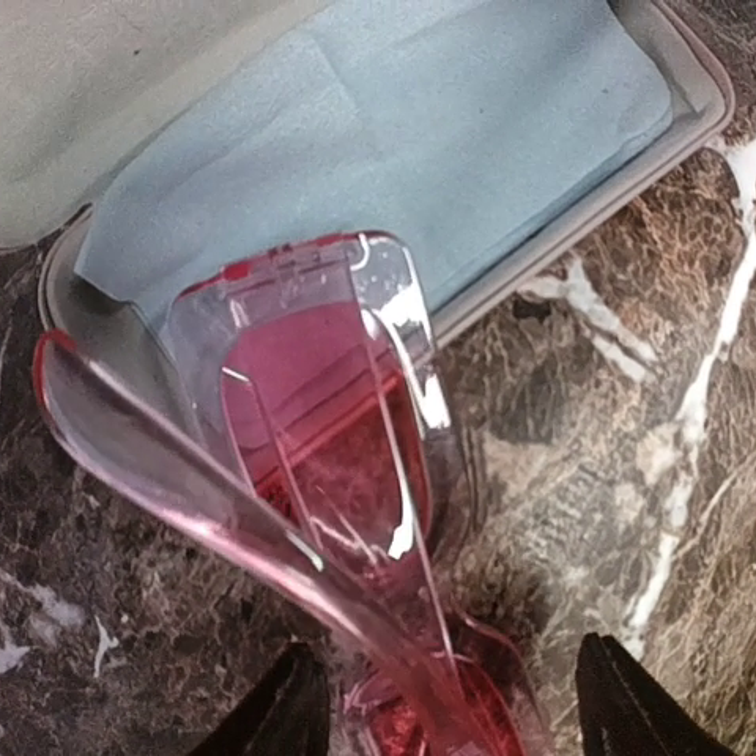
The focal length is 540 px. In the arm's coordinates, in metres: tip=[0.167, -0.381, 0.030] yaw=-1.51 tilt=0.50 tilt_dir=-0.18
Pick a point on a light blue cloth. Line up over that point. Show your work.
Light blue cloth: pixel (446, 125)
Spot straight below the gripper: (444, 631)
Gap right in the image ≈ 0.002 m
Gap up in the image ≈ 0.111 m
Image right, in the arm's axes = (cos(yaw), sin(yaw)) = (cos(-1.51), sin(-1.51)) = (0.061, -0.998)
Image up, in the arm's axes = (-sin(yaw), cos(yaw)) = (0.998, 0.061)
Move = gap right × image right + gap up × image up = 0.002 × (0.061, -0.998) + 0.111 × (0.998, 0.061) = (0.111, 0.005) m
New position = tip + move = (0.167, -0.381) + (0.111, 0.005) = (0.278, -0.376) m
Length of the move = √(0.111² + 0.005²) = 0.111 m
Lined up before the move (within 0.02 m)? 0.111 ≥ 0.02, so no
